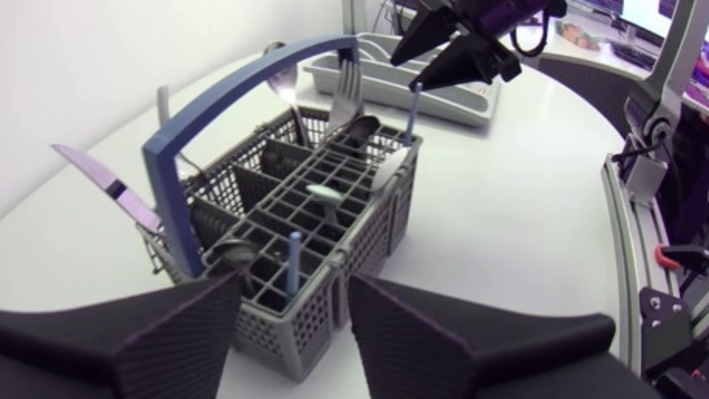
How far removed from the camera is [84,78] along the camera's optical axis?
49.4 cm

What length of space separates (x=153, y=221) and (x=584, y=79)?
2.29m

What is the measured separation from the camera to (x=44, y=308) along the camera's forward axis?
10.87 inches

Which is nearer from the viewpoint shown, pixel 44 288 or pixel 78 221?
pixel 44 288

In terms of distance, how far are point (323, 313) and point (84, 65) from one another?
0.64 m

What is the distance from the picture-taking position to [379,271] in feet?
1.12

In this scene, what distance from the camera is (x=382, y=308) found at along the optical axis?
0.274 feet

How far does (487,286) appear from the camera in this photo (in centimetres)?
33.7

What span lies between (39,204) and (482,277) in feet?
2.18

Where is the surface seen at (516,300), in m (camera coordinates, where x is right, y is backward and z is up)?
(0.169, -0.322, -0.102)

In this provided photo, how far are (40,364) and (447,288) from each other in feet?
1.12

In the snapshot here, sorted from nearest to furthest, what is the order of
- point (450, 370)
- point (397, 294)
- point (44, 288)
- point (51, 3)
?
1. point (450, 370)
2. point (397, 294)
3. point (44, 288)
4. point (51, 3)

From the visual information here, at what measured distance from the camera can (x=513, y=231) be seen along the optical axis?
395mm

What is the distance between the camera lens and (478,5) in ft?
0.93

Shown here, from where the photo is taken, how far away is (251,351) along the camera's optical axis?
26.1 cm

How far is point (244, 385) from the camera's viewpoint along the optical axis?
255mm

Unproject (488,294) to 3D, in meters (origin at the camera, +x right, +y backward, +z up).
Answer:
(0.140, -0.331, -0.096)

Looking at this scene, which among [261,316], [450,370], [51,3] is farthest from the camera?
[51,3]

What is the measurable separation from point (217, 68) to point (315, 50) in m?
0.73

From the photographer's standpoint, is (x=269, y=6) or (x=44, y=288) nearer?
(x=44, y=288)

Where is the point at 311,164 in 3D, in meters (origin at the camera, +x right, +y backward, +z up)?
(-0.036, -0.288, 0.029)

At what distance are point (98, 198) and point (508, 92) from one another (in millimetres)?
817

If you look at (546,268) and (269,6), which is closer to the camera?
(546,268)
